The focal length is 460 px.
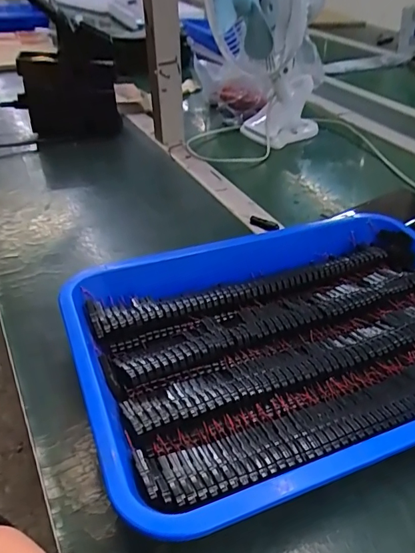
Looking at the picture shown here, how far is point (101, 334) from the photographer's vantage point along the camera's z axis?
1.257 ft

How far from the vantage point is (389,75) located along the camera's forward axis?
1.371 meters

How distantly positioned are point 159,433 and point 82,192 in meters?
0.444

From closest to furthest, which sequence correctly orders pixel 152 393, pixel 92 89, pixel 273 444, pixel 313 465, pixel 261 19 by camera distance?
pixel 313 465
pixel 273 444
pixel 152 393
pixel 261 19
pixel 92 89

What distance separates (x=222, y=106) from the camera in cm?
93.2

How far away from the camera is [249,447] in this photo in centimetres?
28.2

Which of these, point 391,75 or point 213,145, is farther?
point 391,75

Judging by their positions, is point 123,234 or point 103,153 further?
point 103,153

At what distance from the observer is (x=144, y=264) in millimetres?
437

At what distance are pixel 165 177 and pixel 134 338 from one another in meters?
0.378

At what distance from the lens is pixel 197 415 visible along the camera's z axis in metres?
0.306

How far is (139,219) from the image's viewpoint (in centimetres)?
61.5

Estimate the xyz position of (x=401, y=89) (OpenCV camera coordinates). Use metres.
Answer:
(0.575, -0.547, 1.377)

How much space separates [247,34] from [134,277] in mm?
523

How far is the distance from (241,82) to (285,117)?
0.398ft

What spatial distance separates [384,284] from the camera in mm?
428

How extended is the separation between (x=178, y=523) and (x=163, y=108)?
0.702 meters

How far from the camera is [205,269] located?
1.517ft

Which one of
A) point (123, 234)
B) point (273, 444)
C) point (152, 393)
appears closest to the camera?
point (273, 444)

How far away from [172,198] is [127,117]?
0.362m

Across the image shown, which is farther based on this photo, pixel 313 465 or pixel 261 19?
pixel 261 19

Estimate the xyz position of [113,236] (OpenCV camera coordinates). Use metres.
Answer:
(-0.116, -0.047, 0.591)

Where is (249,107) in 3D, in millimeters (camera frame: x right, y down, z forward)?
(81, -308, 879)
